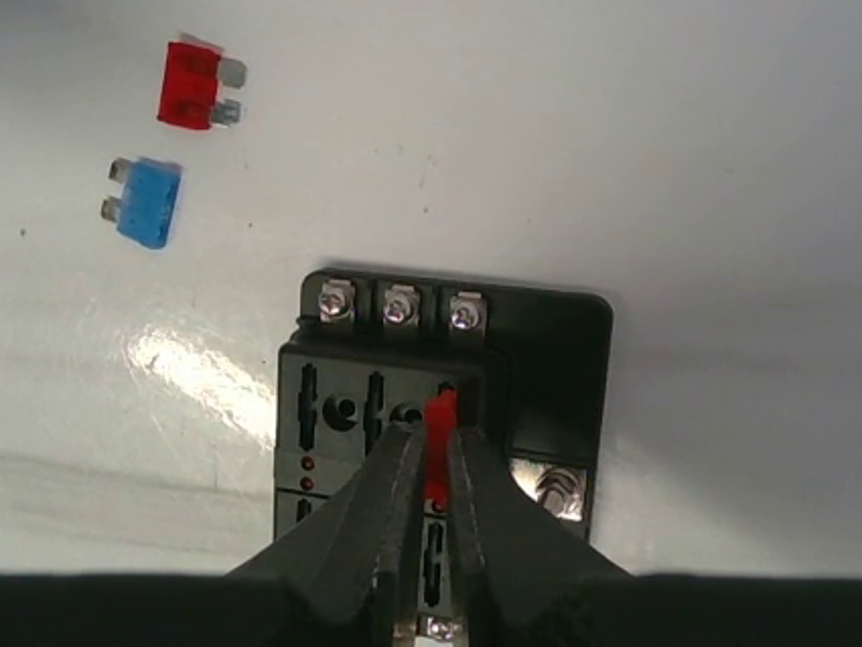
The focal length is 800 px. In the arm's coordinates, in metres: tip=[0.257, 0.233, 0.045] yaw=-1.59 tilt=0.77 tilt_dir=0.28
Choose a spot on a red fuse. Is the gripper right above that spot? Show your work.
Red fuse: at (197, 67)
Spot straight below the gripper: (419, 442)
Offset right in the picture ~ -0.063 m
Offset up in the picture ~ 0.077 m
Picture right, in the arm's axes = (cos(yaw), sin(yaw)) = (cos(-1.59), sin(-1.59)) = (-0.019, -1.000)
Picture up, in the arm's axes = (-sin(yaw), cos(yaw)) = (1.000, -0.019)
Move = offset right * picture right + offset up * picture up = -0.063 * (-0.019, -1.000) + 0.077 * (1.000, -0.019) = (0.078, 0.062) m
New position = tip + move = (0.257, 0.233) + (0.078, 0.062) = (0.335, 0.295) m
Distance to move = sqrt(0.078**2 + 0.062**2) = 0.100 m
Lined up (within 0.02 m)? 0.100 >= 0.02, so no
